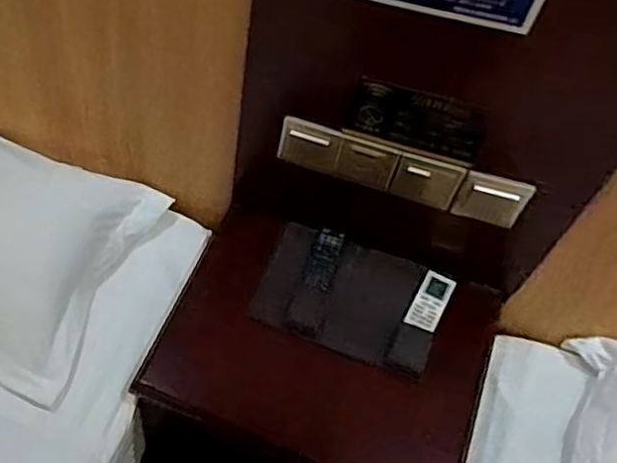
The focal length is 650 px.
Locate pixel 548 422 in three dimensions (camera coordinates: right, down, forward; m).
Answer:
(0.361, 0.308, 1.147)

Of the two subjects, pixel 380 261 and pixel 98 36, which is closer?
pixel 98 36

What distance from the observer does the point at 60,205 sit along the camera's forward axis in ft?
3.595

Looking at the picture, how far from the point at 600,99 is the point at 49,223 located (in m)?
0.867

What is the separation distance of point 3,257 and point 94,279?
169mm

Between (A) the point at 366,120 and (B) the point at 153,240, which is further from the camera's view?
(B) the point at 153,240

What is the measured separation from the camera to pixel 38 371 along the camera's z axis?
937mm

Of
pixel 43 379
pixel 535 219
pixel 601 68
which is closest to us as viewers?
pixel 43 379

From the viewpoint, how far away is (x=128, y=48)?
102.5 cm

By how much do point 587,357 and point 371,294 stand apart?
376 millimetres

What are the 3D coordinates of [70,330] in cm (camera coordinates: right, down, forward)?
(-38.8, 16.3, 99.7)

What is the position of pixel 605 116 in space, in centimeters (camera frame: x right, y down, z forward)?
(40.0, -16.0, 106.7)

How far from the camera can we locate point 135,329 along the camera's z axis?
1.098 metres

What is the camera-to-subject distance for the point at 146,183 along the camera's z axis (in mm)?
1204

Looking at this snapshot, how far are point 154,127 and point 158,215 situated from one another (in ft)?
0.519

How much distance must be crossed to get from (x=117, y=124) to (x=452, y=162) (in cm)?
56.6

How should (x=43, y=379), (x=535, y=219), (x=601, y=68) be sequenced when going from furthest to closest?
(x=535, y=219) → (x=601, y=68) → (x=43, y=379)

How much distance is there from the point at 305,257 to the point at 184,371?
0.324 meters

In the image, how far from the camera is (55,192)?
43.57 inches

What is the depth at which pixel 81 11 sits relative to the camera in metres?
0.990

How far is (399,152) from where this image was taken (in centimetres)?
98.0

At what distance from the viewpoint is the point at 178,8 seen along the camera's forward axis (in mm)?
931
